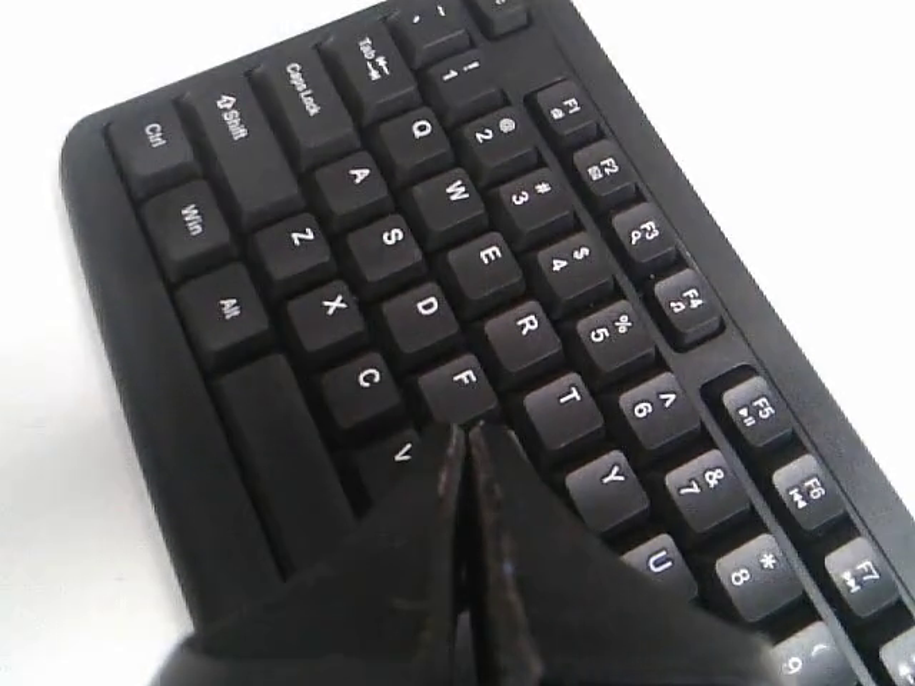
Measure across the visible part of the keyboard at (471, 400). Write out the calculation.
Real size ≈ 14.6 cm
Edge pixels: (155, 503), (768, 305)
Apparent size = sqrt((768 - 155)^2 + (503 - 305)^2) = 644 px
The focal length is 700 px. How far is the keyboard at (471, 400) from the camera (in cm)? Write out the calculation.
Depth = focal length * real size / apparent size = 700 * 14.6 / 644 = 15.9 cm
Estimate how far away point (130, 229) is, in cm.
16.8
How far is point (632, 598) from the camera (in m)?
0.066
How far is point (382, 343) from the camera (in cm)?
15.9
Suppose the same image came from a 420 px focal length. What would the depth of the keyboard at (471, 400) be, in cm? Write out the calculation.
Depth = focal length * real size / apparent size = 420 * 14.6 / 644 = 9.5 cm
